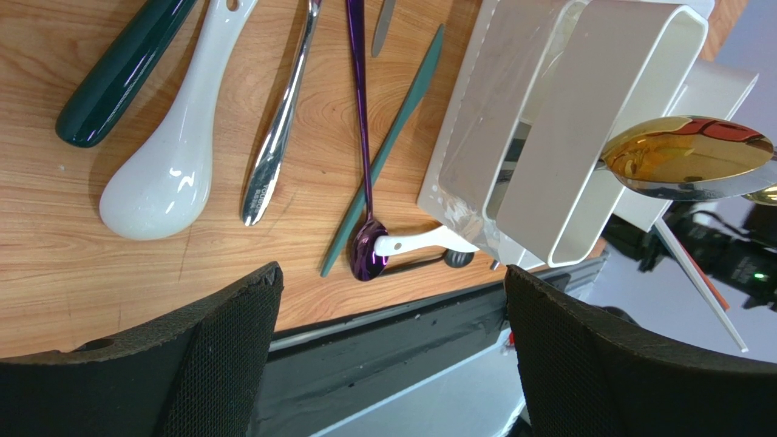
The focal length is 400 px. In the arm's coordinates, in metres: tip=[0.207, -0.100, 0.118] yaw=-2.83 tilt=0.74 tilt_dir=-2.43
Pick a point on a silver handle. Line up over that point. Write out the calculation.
Silver handle: at (273, 146)
Spot straight below the gripper: (266, 168)
Error right in the image ≈ 0.006 m
Error up in the image ≈ 0.012 m
Image right, in the arm's axes = (cos(yaw), sin(yaw)) = (cos(-2.83), sin(-2.83)) = (-0.952, -0.307)
Image up, in the arm's axes = (-sin(yaw), cos(yaw)) = (0.307, -0.952)
Move = error right * image right + error up * image up = 0.006 * (-0.952, -0.307) + 0.012 * (0.307, -0.952) = (-0.002, -0.013) m
Goal = tip + move = (0.207, -0.100) + (-0.002, -0.013) = (0.205, -0.113) m
Distance to move = sqrt((-0.002)^2 + (-0.013)^2) = 0.013 m
Lined up already (within 0.02 m)? 0.013 < 0.02, so yes
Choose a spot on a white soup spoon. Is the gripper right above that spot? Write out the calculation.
White soup spoon: at (164, 182)
Spot straight below the gripper: (266, 168)
Error right in the image ≈ -0.052 m
Error up in the image ≈ 0.015 m (as if seen from straight overhead; perspective puts the point's pixel below the landing spot)
Image right, in the arm's axes = (cos(yaw), sin(yaw)) = (cos(-2.83), sin(-2.83)) = (-0.952, -0.307)
Image up, in the arm's axes = (-sin(yaw), cos(yaw)) = (0.307, -0.952)
Move = error right * image right + error up * image up = -0.052 * (-0.952, -0.307) + 0.015 * (0.307, -0.952) = (0.054, 0.002) m
Goal = tip + move = (0.207, -0.100) + (0.054, 0.002) = (0.261, -0.098) m
Distance to move = sqrt(0.054^2 + 0.002^2) = 0.054 m
Lined up (within 0.02 m)? 0.054 >= 0.02, so no
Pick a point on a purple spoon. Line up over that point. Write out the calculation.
Purple spoon: at (362, 110)
Spot straight below the gripper: (266, 168)
Error right in the image ≈ 0.066 m
Error up in the image ≈ 0.019 m
Image right, in the arm's axes = (cos(yaw), sin(yaw)) = (cos(-2.83), sin(-2.83)) = (-0.952, -0.307)
Image up, in the arm's axes = (-sin(yaw), cos(yaw)) = (0.307, -0.952)
Move = error right * image right + error up * image up = 0.066 * (-0.952, -0.307) + 0.019 * (0.307, -0.952) = (-0.057, -0.038) m
Goal = tip + move = (0.207, -0.100) + (-0.057, -0.038) = (0.150, -0.138) m
Distance to move = sqrt((-0.057)^2 + (-0.038)^2) = 0.069 m
Lined up already (within 0.02 m)? 0.069 >= 0.02, so no
